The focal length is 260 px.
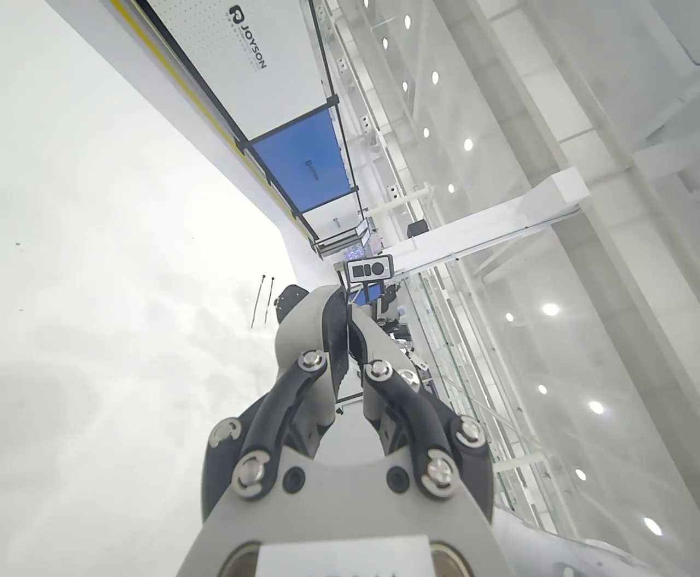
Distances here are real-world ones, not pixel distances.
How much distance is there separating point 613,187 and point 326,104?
9.090 ft

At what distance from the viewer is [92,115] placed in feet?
0.87

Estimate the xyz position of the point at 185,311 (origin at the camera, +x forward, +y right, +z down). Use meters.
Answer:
(0.309, -0.202, 0.009)

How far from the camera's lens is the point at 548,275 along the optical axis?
320.1cm

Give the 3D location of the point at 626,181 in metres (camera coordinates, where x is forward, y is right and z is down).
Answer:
(2.239, 2.663, -1.179)

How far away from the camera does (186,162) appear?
1.349 feet

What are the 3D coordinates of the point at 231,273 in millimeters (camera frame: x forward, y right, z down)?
(442, -206, -55)

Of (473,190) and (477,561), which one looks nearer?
(477,561)

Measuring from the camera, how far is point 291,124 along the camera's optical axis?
212.2 cm

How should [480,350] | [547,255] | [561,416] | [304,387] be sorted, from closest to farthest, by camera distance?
[304,387] → [547,255] → [561,416] → [480,350]

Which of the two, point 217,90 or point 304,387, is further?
point 217,90

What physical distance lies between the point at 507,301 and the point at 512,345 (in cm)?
80.1

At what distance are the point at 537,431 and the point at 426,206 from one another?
4679 mm

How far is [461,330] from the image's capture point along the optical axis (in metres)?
5.25

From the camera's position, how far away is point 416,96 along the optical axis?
171.21 inches

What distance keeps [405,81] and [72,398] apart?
250.94 inches

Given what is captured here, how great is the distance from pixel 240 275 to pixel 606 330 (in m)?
3.78

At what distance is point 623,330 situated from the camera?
2477mm

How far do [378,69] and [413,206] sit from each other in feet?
9.06

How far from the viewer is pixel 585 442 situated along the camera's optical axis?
3.22 m

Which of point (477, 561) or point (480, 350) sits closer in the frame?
point (477, 561)

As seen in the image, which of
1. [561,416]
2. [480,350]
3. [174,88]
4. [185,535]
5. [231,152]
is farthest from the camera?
[480,350]

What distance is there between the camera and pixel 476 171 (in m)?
3.75
